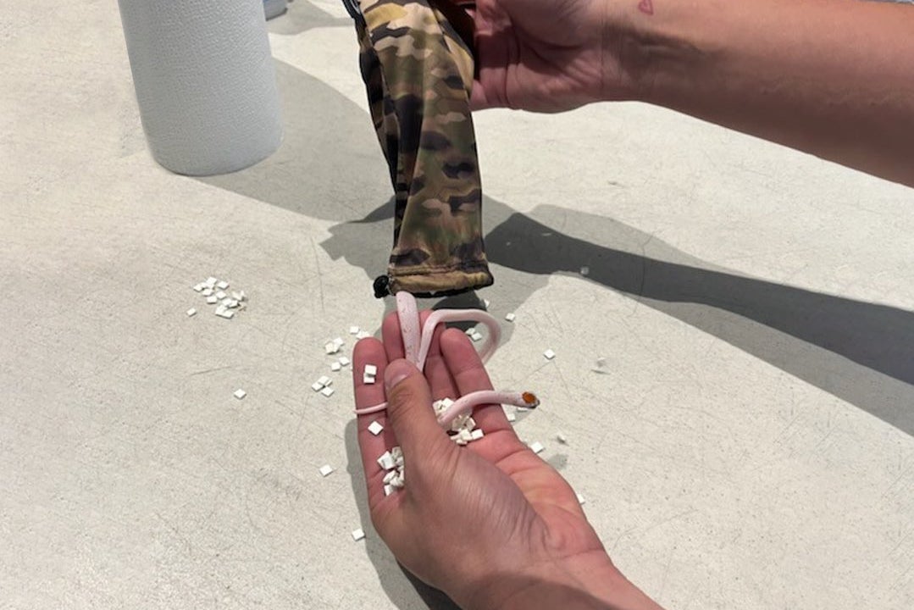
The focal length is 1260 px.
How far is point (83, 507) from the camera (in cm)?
88.0
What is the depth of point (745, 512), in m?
0.892
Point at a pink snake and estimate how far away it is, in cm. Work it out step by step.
Position in the image: (423, 346)
Opposite edges: (397, 309), (533, 407)
Span in pixels = √((533 - 397)² + (407 - 309)²) = 168 px
True span ≈ 12.0 cm
Distance = focal length × true span / span in pixels = 1260 × 12.0 / 168 = 90.0 cm
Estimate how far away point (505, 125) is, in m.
1.282
